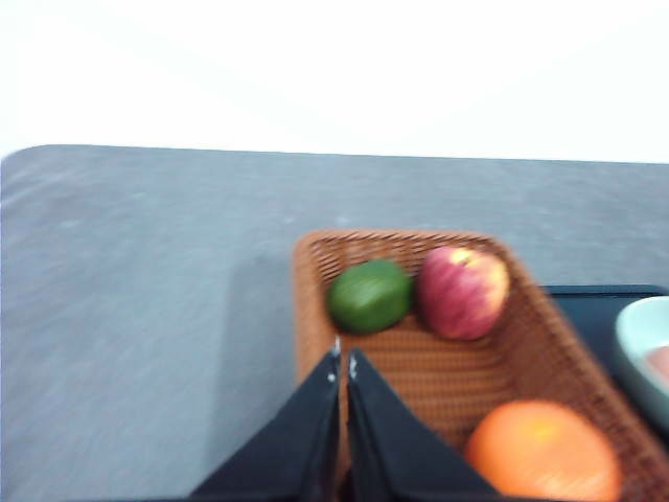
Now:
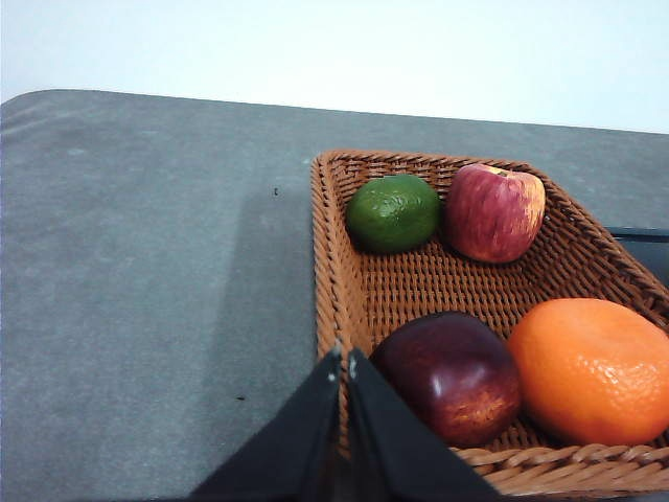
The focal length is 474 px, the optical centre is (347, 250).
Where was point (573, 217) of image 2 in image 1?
[531, 301]
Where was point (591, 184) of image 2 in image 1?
[558, 231]
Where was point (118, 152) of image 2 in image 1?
[110, 221]
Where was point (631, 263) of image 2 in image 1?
[581, 354]
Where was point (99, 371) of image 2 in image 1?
[109, 479]
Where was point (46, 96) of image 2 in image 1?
[35, 155]
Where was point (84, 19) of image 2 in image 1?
[68, 79]
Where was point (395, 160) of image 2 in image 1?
[372, 238]
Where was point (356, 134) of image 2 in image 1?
[338, 183]
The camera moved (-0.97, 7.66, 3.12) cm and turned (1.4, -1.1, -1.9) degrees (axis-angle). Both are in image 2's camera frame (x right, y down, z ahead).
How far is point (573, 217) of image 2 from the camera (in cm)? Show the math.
Same point in image 1: (531, 301)
Lens distortion: small
With the camera's turn undone = (531, 301) rotated by (-1.4, 1.1, 1.9) degrees = (540, 319)
Parallax in y = 319 − 217 = 102 px
Pixels from centre = 319 − 250 = 69 px
Depth = (focal length × move down − pixels from centre × move ahead) / parallax = (474 × 7.66 − 69 × 3.12) / 102 = (3630.84 − 215.28) / 102 = 3415.56 / 102 = 33.5 cm
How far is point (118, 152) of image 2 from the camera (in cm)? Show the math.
Same point in image 1: (110, 221)
Lens distortion: small
With the camera's turn undone = (110, 221) rotated by (-1.4, 1.1, 1.9) degrees = (122, 225)
Parallax in y = 225 − 152 = 73 px
Pixels from centre = 225 − 250 = -25 px
Depth = (focal length × move down − pixels from centre × move ahead) / parallax = (474 × 7.66 − (-25) × 3.12) / 73 = (3630.84 − (-78)) / 73 = 3708.84 / 73 = 50.8 cm
